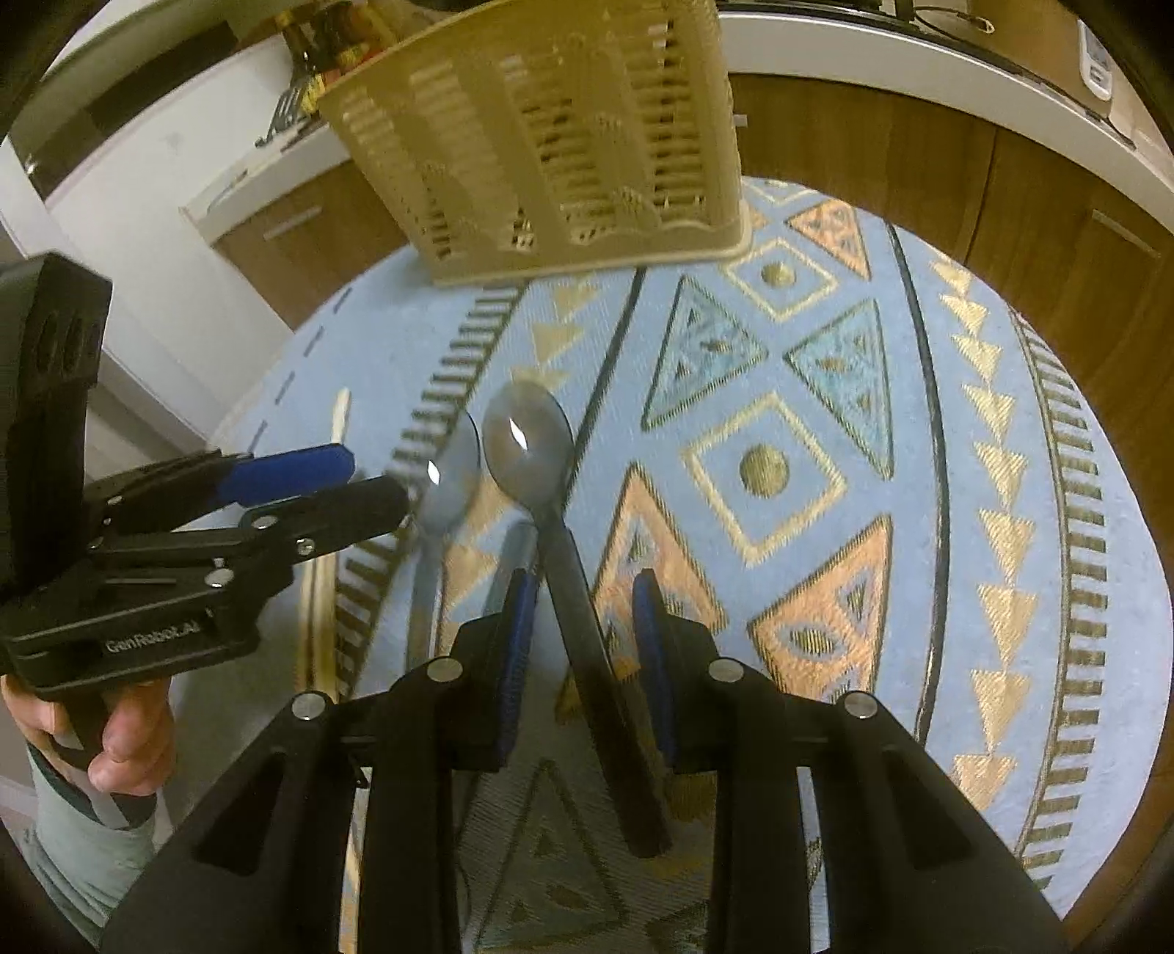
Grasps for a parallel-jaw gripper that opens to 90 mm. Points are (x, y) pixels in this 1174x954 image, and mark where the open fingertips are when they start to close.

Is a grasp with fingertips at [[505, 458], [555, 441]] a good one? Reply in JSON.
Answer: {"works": false, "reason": "too_narrow"}

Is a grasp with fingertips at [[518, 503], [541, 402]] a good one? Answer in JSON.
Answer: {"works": false, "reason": "finger_hits_object"}

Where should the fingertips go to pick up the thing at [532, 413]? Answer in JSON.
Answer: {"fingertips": [[468, 458], [594, 438]]}

